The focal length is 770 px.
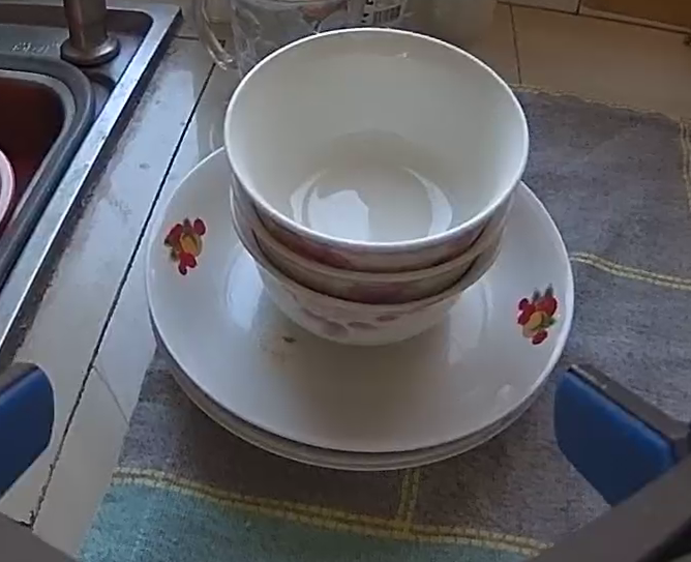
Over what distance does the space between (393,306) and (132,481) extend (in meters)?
0.126

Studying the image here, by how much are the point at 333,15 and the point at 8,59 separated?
26.0 centimetres

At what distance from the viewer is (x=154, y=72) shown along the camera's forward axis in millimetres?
485

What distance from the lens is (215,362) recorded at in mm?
307

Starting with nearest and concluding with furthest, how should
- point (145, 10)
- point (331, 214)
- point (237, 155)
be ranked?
point (237, 155)
point (331, 214)
point (145, 10)

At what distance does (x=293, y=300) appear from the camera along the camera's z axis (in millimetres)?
290

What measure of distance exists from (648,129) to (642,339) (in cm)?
17.3

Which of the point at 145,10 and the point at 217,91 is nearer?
the point at 217,91

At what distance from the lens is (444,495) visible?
0.305m

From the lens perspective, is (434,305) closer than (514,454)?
Yes

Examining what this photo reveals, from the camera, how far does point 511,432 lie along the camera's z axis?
1.067 ft

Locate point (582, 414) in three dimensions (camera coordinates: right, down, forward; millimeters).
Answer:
(41, 24, 130)

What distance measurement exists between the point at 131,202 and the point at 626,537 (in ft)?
1.223

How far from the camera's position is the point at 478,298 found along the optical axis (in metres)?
0.356

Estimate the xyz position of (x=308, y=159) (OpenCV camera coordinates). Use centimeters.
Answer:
(-1.5, -4.8, 30.7)

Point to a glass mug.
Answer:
[283, 2]

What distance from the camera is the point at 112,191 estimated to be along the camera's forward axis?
41.1 centimetres

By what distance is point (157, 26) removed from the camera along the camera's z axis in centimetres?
51.1
